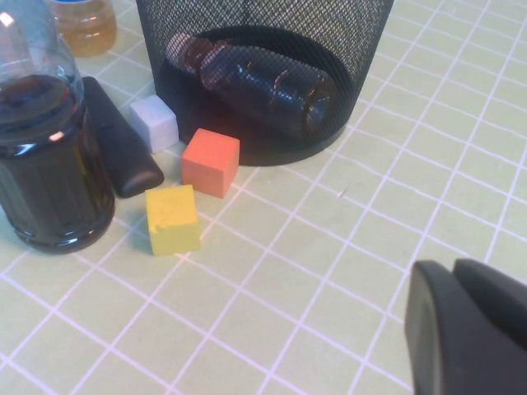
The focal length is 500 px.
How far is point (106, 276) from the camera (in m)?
0.362
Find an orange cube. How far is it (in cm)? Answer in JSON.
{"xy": [211, 156], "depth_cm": 39.3}
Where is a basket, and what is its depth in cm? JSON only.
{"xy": [332, 36], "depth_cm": 38.5}
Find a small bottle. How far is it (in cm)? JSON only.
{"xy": [86, 22], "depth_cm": 47.5}
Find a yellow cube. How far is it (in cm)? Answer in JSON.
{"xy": [174, 228], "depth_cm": 35.1}
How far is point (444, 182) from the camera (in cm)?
43.6
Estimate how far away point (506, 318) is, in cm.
9.0
